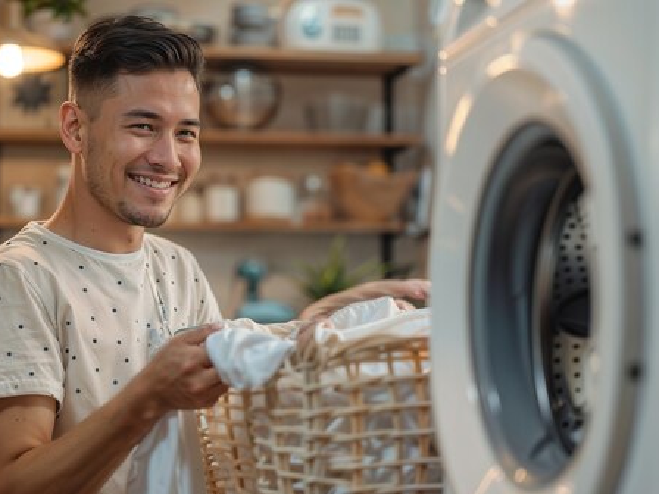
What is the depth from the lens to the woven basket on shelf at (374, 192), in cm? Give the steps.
Edge pixels: (331, 174), (414, 185)
Actual size across the view ~ 25.9 cm
Size in pixels = sqrt((414 - 331)**2 + (185 - 174)**2) = 84 px
Focal length ~ 1060 px
Distance from the camera = focal length * actual size / size in pixels = 1060 * 25.9 / 84 = 326.8 cm
